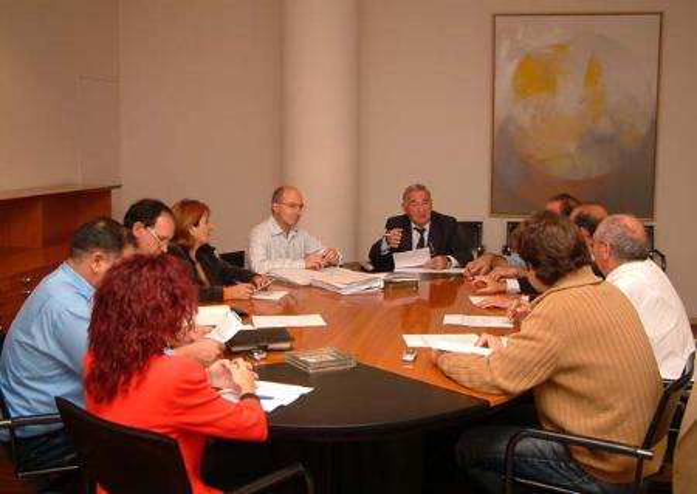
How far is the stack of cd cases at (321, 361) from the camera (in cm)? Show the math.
Endpoints: (287, 362), (353, 357)
Actual span ≈ 22.8 cm
Span in pixels = √((353 − 287)² + (362 − 357)²) = 66 px
Focal length ≈ 800 px
Depth = focal length × actual span ÷ span in pixels = 800 × 22.8 ÷ 66 = 276.4 cm
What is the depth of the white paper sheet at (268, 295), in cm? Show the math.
Endpoints: (253, 295), (287, 294)
Actual span ≈ 17.6 cm
Span in pixels = √((287 − 253)² + (295 − 294)²) = 34 px
Depth = focal length × actual span ÷ span in pixels = 800 × 17.6 ÷ 34 = 414.1 cm
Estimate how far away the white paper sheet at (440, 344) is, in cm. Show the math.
Endpoints: (403, 338), (489, 347)
Actual span ≈ 33.9 cm
Span in pixels = √((489 − 403)² + (347 − 338)²) = 86 px
Depth = focal length × actual span ÷ span in pixels = 800 × 33.9 ÷ 86 = 315.3 cm
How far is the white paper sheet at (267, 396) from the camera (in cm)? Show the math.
Endpoints: (220, 392), (313, 388)
Actual span ≈ 28.2 cm
Span in pixels = √((313 − 220)² + (392 − 388)²) = 93 px
Depth = focal length × actual span ÷ span in pixels = 800 × 28.2 ÷ 93 = 242.6 cm
